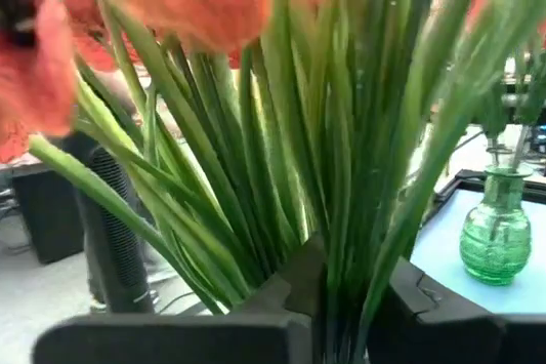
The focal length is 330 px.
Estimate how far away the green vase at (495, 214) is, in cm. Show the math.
Real size ≈ 13.5 cm
Endpoints: (495, 166), (495, 284)
Size in pixels = 284 − 166 = 118 px
Depth = focal length × real size / size in pixels = 330 × 13.5 / 118 = 37.8 cm
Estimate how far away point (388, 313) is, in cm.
7.2
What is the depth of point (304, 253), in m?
0.087
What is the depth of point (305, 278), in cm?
7.3
